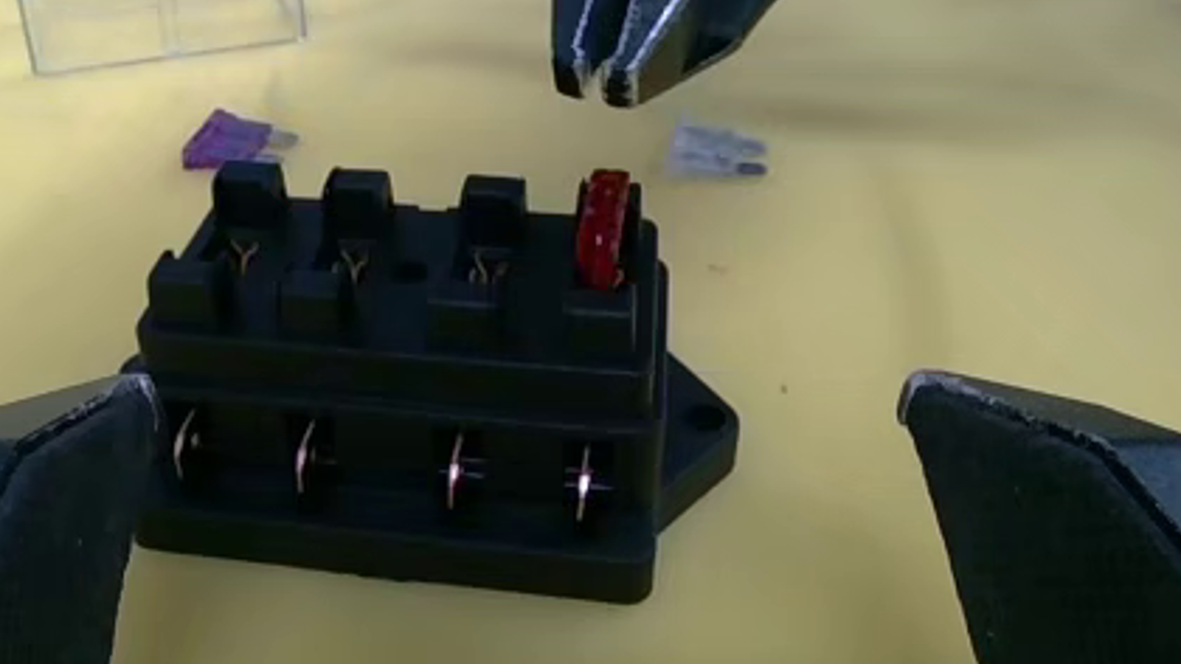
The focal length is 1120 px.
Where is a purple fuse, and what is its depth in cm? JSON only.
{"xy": [229, 136], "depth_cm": 22.6}
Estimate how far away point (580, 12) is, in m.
0.111
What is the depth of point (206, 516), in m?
0.136
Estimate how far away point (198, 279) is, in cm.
13.0
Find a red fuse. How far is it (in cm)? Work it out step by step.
Position in the image: (603, 226)
Edge pixels: (596, 288), (606, 170)
Size in pixels = sqrt((606 - 596)^2 + (288 - 170)^2) = 118 px
Real size: about 1.4 cm
Distance from the camera = focal length * real size / size in pixels = 1120 * 1.4 / 118 = 13.3 cm
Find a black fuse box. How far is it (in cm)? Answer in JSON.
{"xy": [414, 392], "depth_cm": 13.0}
